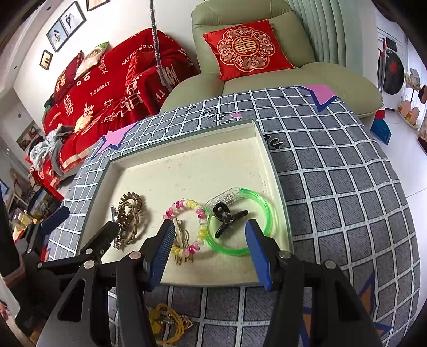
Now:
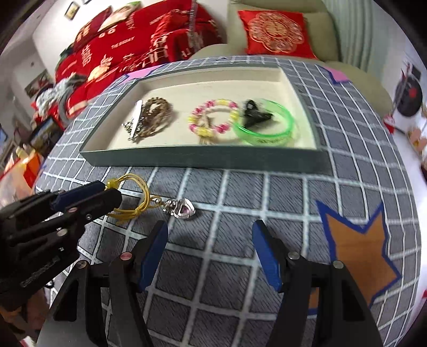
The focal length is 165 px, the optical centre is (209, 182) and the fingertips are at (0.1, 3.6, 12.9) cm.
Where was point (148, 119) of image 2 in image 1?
[126, 223]
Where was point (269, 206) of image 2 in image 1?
[245, 318]
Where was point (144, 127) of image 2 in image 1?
[124, 232]
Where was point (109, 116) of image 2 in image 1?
[94, 206]
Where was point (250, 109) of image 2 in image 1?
[221, 211]
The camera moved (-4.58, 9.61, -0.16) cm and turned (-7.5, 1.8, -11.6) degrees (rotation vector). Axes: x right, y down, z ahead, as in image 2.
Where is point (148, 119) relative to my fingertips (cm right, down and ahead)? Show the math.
In image 1: (126, 223)
Lens distortion: too large to triangulate
Depth by eye ≈ 20.6 cm
Right of the camera ≈ -8.4 cm
Down from the camera ≈ -8.8 cm
From the fingertips = (right, down, depth) − fingertips = (-8.4, -8.8, 20.6) − (0.1, 3.6, 12.9) = (-8.5, -12.4, 7.7) cm
Between the fingers? no
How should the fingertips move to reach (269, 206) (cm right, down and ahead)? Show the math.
In image 1: (245, 318)
Lens distortion: too large to triangulate
Depth by eye ≈ 13.2 cm
Right of the camera ≈ 5.1 cm
Down from the camera ≈ 2.1 cm
From the fingertips = (right, down, depth) − fingertips = (5.1, 2.1, 13.2) − (0.1, 3.6, 12.9) = (5.0, -1.5, 0.3) cm
Between the fingers? no
